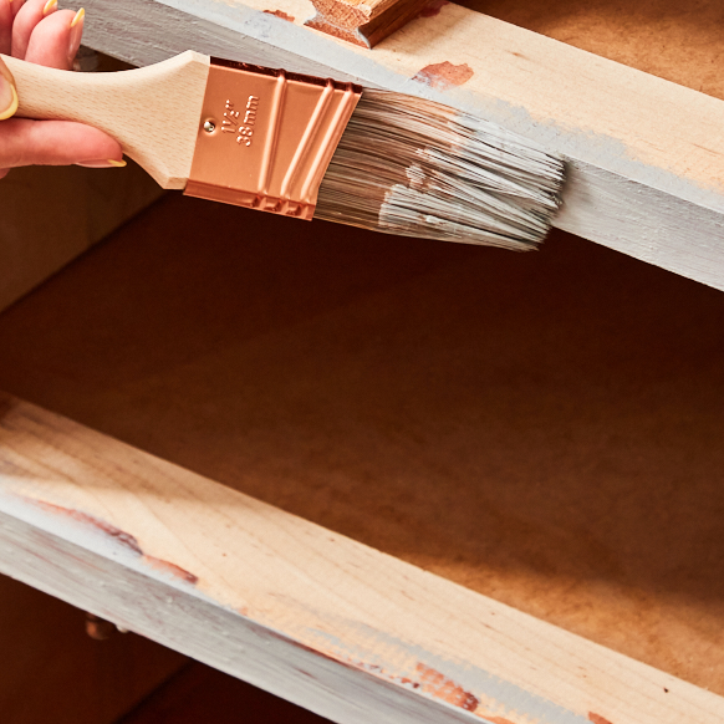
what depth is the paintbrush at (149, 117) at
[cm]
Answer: approx. 87.4 centimeters
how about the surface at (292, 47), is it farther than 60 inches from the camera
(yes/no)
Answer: no
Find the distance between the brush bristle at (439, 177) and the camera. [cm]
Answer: approx. 88.5 centimeters
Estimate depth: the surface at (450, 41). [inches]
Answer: approx. 36.2 inches
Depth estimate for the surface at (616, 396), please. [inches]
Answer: approx. 44.2 inches
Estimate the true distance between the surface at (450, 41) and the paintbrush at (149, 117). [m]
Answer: approx. 0.095 meters
